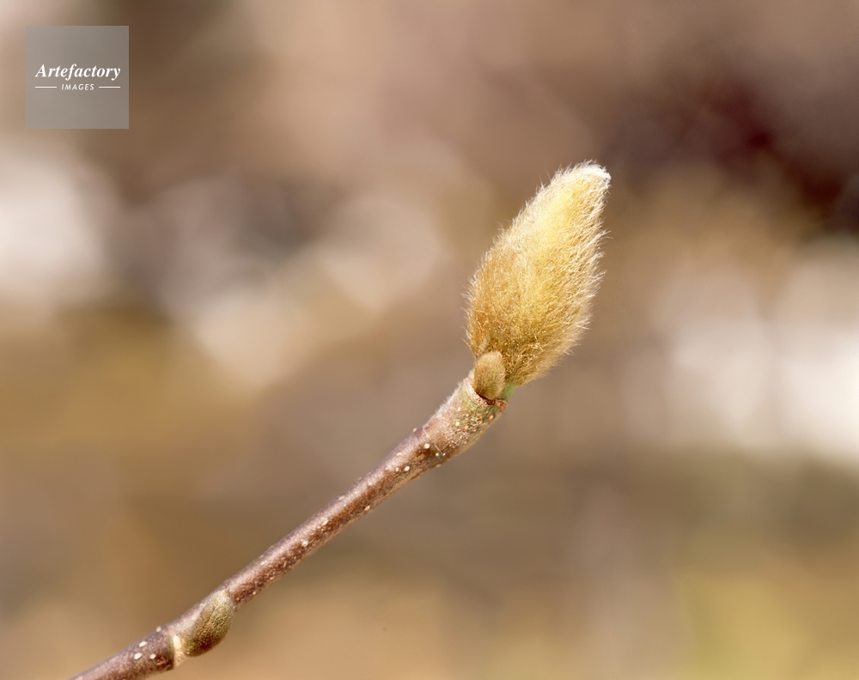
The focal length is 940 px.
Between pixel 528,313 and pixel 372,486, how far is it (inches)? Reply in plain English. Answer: Pixel 528,313 lies at a distance from pixel 372,486 of about 1.0in.
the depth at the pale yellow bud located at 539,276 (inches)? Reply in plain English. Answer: The estimated depth of the pale yellow bud located at 539,276 from the camera is 3.8in.
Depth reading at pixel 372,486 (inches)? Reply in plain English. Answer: The camera depth at pixel 372,486 is 3.9in.
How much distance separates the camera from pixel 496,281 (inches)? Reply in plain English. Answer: From the viewpoint of this photo, pixel 496,281 is 3.8in away.
